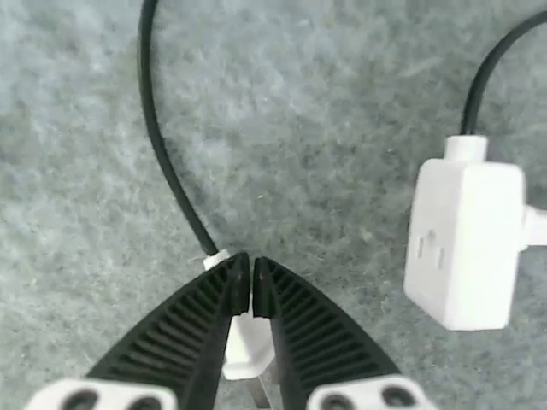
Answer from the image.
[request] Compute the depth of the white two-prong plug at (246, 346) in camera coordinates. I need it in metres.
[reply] Its depth is about 0.125 m.
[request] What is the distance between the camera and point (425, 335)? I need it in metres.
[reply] The depth is 0.144 m.
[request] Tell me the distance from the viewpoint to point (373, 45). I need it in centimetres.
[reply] 12.7 cm, roughly.
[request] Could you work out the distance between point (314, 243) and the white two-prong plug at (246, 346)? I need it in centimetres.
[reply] The distance is about 4.1 cm.
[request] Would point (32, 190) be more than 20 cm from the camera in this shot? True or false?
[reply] False
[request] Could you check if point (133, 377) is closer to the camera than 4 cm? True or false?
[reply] False
